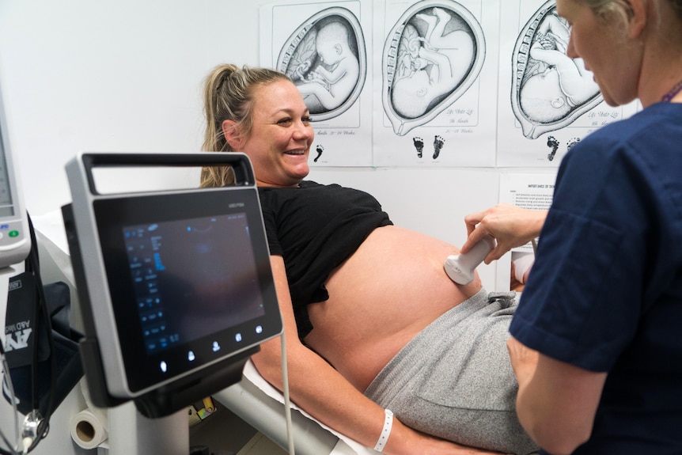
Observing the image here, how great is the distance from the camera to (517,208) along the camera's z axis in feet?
3.47

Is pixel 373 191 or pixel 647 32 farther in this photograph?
pixel 373 191

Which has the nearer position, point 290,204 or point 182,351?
point 182,351

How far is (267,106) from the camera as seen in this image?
1.40 meters

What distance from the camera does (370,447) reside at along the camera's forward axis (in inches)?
38.7

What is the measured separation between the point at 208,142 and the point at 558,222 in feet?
3.77

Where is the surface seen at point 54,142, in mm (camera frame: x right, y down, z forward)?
(-657, -196, 1197)

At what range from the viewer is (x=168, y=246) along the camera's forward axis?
0.59 m

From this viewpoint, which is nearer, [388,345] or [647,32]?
[647,32]

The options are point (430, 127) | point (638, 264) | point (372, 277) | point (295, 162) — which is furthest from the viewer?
point (430, 127)

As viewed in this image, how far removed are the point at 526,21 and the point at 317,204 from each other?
0.87 metres

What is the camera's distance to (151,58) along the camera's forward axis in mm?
1508

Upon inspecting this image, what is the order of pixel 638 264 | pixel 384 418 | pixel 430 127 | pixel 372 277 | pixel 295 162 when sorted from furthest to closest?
pixel 430 127 → pixel 295 162 → pixel 372 277 → pixel 384 418 → pixel 638 264

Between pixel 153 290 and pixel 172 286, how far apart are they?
3 cm

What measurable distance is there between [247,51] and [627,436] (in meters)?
1.61

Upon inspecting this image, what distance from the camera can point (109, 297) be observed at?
0.52m

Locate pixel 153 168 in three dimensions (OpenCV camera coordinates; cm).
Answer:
(-55, -17, 153)

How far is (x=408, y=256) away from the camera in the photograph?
1.24 meters

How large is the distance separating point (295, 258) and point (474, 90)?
2.71 feet

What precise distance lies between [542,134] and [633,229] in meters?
1.20

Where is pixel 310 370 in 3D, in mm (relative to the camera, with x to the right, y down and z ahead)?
(-58, 274, 998)

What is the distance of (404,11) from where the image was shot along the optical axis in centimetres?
165

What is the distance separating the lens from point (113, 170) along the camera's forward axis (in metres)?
1.38
